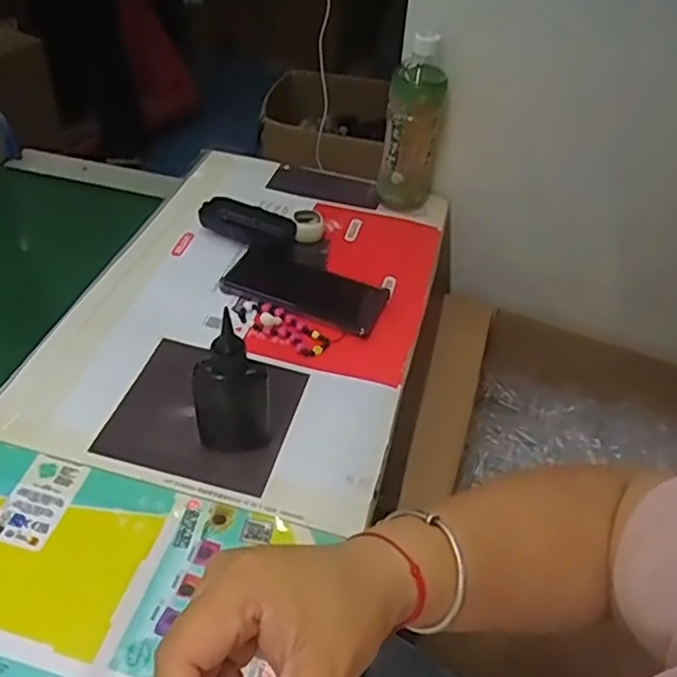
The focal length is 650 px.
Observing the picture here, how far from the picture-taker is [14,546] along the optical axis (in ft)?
1.515

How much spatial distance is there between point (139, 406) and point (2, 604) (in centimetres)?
18.1

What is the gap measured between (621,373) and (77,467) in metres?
0.697

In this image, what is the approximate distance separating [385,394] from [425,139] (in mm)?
334

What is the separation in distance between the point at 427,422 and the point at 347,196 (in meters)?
0.308

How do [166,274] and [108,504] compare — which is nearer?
[108,504]

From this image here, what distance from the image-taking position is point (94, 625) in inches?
16.89

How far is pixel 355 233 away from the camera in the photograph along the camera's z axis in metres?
0.770

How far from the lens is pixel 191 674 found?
0.234 meters

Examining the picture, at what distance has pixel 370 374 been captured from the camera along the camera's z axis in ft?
2.001

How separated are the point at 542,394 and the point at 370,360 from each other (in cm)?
37.9

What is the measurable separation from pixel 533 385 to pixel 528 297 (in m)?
0.140

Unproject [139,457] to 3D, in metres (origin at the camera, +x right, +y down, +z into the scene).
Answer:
(-0.160, 0.096, 0.524)

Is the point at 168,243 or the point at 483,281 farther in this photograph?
the point at 483,281

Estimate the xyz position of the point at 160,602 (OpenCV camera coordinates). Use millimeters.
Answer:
(-121, 179, 442)

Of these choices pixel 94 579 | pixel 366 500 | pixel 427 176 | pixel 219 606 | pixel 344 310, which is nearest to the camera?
pixel 219 606

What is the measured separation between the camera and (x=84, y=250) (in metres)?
0.946

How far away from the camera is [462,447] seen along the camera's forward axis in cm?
84.4

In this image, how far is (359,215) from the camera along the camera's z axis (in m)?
0.795

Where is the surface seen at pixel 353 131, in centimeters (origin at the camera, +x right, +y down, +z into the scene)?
(4.3, -59.8, 187.9)

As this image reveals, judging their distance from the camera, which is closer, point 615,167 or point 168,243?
point 615,167

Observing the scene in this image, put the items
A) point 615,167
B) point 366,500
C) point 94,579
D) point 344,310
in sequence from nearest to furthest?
point 94,579 → point 366,500 → point 615,167 → point 344,310

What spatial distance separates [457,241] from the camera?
874mm
